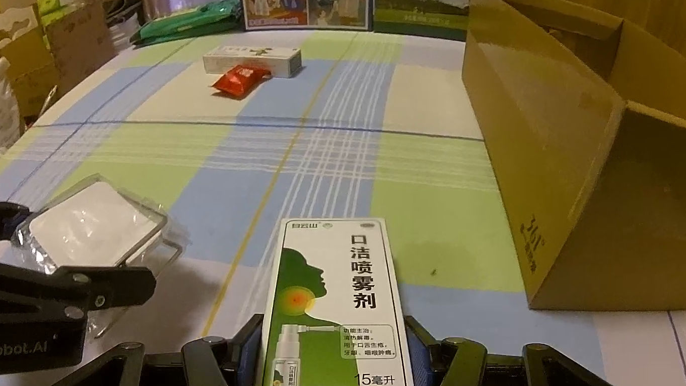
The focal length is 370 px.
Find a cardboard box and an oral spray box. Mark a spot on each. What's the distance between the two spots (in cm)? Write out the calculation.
Cardboard box: at (585, 167), depth: about 12.6 cm
Oral spray box: at (336, 313), depth: about 12.3 cm
Gap in the image plane: about 11.6 cm
Depth gap = 12.6 - 12.3 = 0.3 cm
Total distance = sqrt(gap in the image plane^2 + depth gap^2) = sqrt(11.6^2 + 0.3^2) = 11.6 cm
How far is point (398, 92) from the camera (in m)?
0.377
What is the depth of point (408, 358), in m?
0.109
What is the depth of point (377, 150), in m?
0.300
